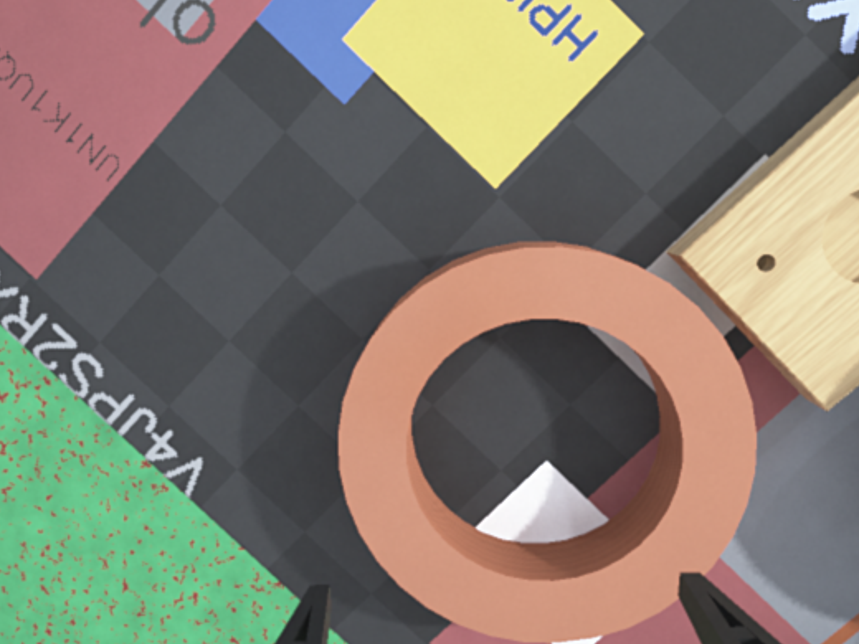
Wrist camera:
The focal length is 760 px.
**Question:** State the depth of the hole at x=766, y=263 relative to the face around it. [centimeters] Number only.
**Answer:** 0.7

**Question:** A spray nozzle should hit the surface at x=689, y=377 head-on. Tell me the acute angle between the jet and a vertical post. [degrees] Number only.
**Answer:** 0

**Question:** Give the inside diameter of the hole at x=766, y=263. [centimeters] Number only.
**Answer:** 0.5

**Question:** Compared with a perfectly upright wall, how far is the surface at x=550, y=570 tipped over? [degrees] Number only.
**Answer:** 0

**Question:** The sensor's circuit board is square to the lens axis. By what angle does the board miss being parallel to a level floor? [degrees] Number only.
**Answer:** 10

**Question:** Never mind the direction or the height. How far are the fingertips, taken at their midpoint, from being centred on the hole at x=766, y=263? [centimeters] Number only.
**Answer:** 9.4

